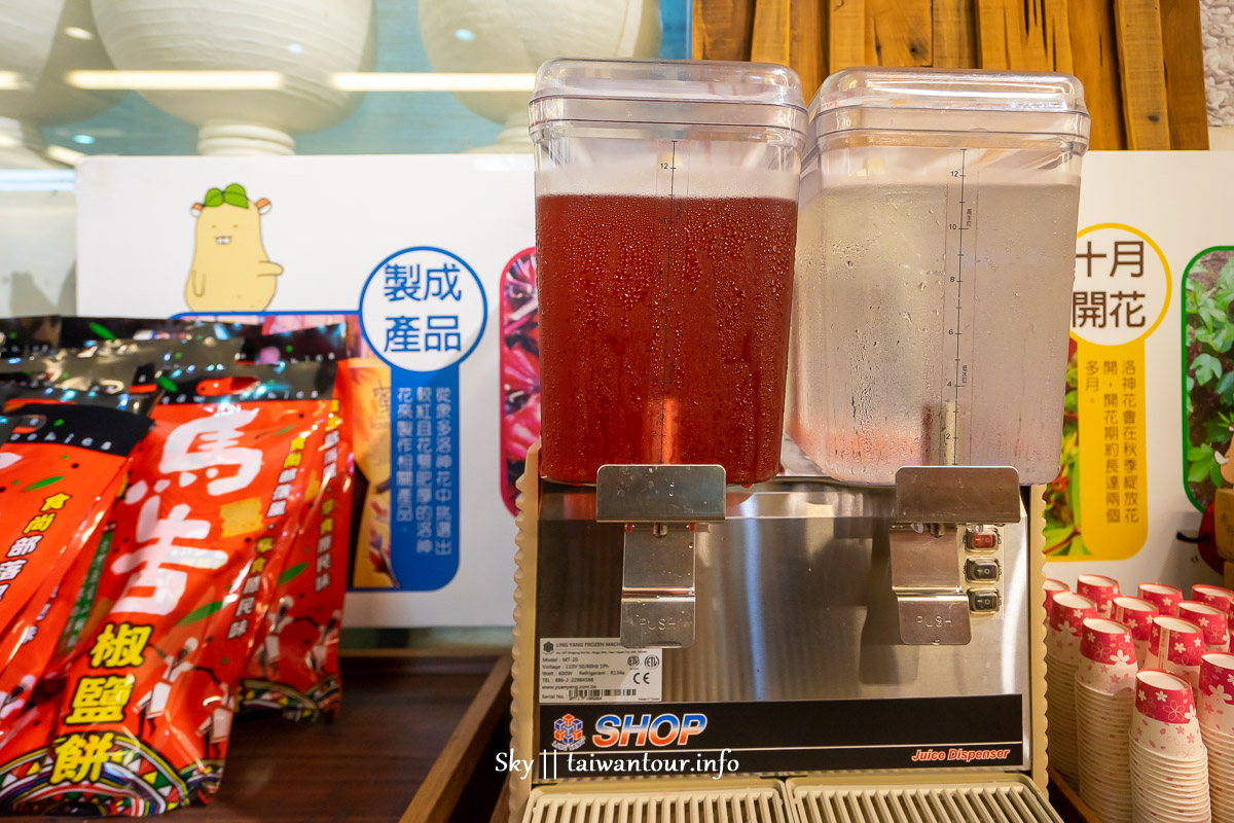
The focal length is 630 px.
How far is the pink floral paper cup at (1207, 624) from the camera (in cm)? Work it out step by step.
Endpoints: (1188, 600), (1228, 651)
Physical size ≈ 8.6 cm
Size in pixels = √((1228 − 1188)² + (651 − 600)²) = 65 px
Depth = focal length × physical size ÷ size in pixels = 630 × 8.6 ÷ 65 = 83.4 cm
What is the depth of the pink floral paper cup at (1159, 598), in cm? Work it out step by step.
Endpoints: (1137, 588), (1184, 599)
Physical size ≈ 6.9 cm
Size in pixels = √((1184 − 1137)² + (599 − 588)²) = 48 px
Depth = focal length × physical size ÷ size in pixels = 630 × 6.9 ÷ 48 = 90.6 cm
